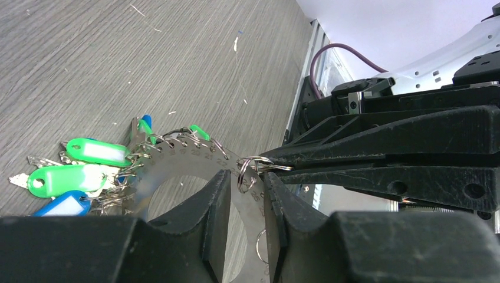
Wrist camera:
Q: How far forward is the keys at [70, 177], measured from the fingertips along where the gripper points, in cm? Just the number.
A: 1.9
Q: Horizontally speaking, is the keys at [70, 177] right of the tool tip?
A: no
